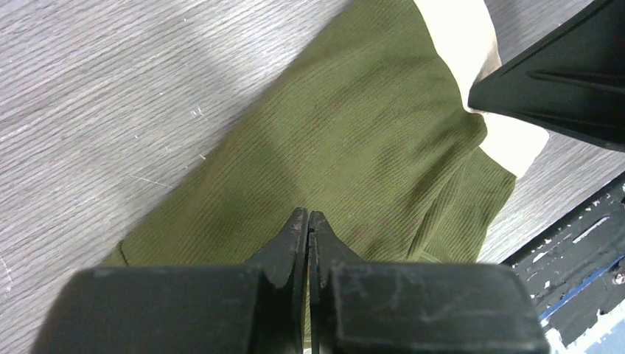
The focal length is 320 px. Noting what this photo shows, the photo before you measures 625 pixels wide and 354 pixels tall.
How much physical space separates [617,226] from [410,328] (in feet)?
1.109

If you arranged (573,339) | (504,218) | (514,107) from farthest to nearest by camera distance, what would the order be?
(573,339)
(504,218)
(514,107)

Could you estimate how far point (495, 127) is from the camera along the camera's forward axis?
0.633 feet

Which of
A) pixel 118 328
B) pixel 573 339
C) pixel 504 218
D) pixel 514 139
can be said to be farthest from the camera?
pixel 573 339

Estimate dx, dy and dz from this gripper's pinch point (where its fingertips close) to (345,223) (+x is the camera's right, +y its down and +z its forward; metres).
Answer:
(0.021, 0.007, 0.032)

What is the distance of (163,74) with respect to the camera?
14.8cm

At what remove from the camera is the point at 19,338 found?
153 mm

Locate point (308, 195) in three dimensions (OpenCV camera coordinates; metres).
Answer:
(-0.002, 0.009, 0.172)

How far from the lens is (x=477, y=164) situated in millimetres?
199

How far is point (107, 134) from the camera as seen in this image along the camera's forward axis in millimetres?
146

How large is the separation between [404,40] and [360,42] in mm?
26

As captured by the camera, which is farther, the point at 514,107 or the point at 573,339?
the point at 573,339

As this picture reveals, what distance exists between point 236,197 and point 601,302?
0.323 meters

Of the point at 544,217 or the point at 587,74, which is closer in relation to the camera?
the point at 587,74

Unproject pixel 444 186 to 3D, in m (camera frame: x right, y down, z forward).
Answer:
(0.080, 0.004, 0.191)

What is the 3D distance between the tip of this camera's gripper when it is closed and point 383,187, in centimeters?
5.6

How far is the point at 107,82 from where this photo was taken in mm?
142

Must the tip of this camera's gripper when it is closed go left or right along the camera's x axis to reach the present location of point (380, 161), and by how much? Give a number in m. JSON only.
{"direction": "right", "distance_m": 0.041}

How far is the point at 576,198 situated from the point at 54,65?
1.113 feet

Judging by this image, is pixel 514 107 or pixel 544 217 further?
pixel 544 217

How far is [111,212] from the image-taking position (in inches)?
6.04

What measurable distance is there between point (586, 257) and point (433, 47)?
225 millimetres

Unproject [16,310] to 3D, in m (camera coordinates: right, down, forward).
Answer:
(-0.141, 0.063, 0.150)

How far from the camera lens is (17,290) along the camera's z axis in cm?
14.9

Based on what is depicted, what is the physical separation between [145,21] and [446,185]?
18.0 centimetres

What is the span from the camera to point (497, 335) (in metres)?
0.030

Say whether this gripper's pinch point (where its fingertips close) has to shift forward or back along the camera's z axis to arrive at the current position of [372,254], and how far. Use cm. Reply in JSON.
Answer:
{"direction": "forward", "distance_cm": 3.7}
